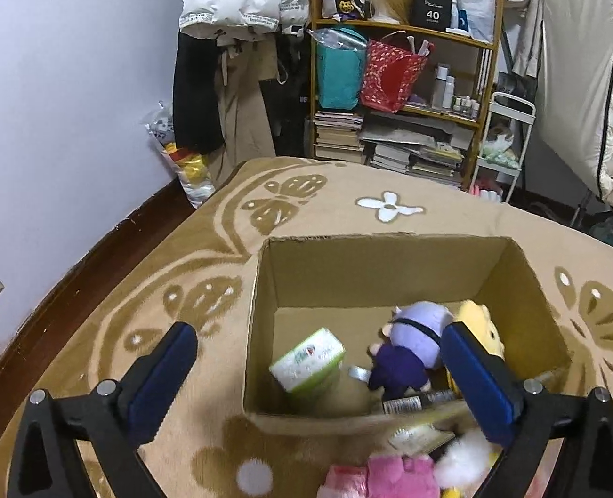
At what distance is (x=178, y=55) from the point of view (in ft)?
2.654

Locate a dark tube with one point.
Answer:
[412,402]

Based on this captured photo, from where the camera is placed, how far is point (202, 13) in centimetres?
55.1

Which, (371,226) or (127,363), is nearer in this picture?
(127,363)

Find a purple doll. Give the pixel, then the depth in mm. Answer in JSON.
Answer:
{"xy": [406, 348], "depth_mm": 244}

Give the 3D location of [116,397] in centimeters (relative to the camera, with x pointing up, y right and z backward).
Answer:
(-4.1, -5.2, -5.9)

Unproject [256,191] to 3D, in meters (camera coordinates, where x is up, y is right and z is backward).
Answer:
(0.106, -0.094, -0.532)

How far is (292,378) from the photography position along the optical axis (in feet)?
0.615

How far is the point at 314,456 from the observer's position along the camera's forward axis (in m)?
0.207

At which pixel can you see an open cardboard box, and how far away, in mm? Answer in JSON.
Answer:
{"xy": [398, 263], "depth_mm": 261}

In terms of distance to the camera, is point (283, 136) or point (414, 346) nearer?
point (414, 346)

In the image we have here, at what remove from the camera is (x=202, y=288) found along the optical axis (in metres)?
0.357

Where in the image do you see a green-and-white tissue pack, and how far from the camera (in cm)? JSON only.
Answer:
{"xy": [306, 359], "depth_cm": 19.7}

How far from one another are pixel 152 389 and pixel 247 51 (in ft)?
3.675

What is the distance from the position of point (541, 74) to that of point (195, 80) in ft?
4.293

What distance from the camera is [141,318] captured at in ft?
1.037

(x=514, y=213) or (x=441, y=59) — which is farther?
(x=441, y=59)

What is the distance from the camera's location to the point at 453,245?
24.5 cm

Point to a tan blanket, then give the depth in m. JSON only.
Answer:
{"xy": [158, 319], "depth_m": 0.318}

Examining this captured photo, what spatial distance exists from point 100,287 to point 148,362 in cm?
118.2

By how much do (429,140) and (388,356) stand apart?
106.6 cm

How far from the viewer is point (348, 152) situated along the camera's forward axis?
45.16 inches
